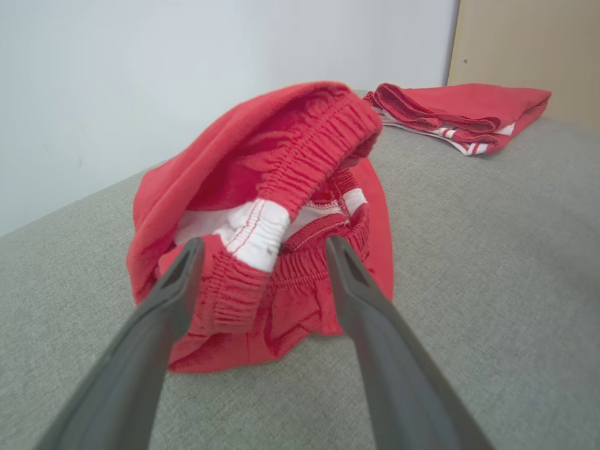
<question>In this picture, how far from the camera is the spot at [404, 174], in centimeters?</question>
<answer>29.5 cm</answer>
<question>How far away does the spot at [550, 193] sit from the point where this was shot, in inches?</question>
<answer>11.0 in</answer>
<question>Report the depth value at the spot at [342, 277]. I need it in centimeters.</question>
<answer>9.2 cm</answer>
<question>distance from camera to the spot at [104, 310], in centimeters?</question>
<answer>17.2 cm</answer>
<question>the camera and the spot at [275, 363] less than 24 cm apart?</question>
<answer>yes</answer>
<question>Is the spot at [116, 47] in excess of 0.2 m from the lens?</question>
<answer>yes</answer>
